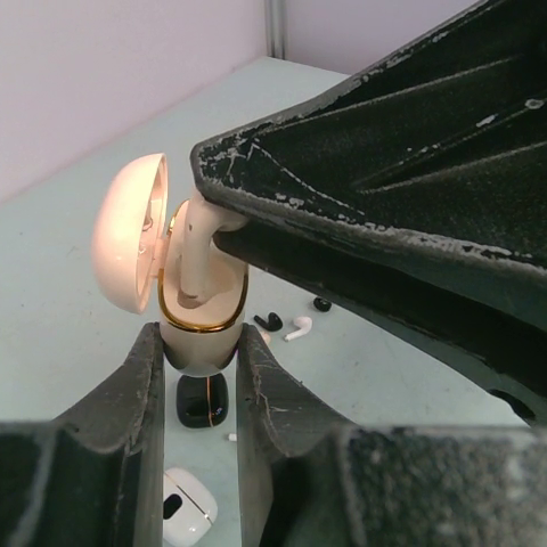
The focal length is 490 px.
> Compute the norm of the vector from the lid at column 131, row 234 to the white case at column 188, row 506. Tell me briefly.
Around 29.4cm.
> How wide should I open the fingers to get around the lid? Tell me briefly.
Maybe 1.8cm.
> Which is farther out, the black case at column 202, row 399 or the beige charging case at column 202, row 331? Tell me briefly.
The black case is further away.
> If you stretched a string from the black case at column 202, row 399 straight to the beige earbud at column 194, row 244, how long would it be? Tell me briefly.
Estimated: 31.3cm.
